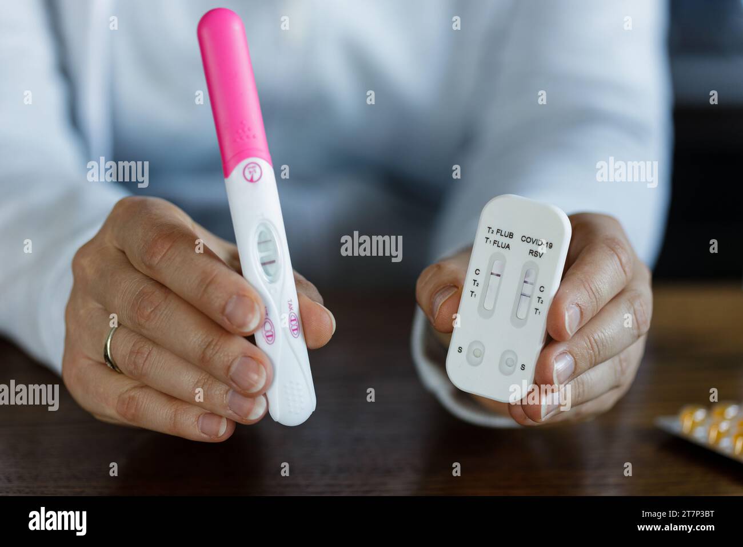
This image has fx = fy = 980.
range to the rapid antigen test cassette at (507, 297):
34.8 cm
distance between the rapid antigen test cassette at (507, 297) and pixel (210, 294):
10.5 cm
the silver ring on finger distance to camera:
38.6 cm
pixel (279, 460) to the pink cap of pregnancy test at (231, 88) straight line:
14.9 cm
